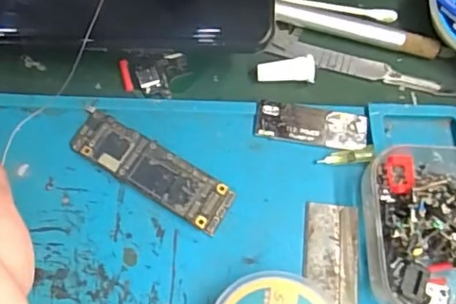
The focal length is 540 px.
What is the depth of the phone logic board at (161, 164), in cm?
20.6
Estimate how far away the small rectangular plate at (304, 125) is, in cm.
21.5
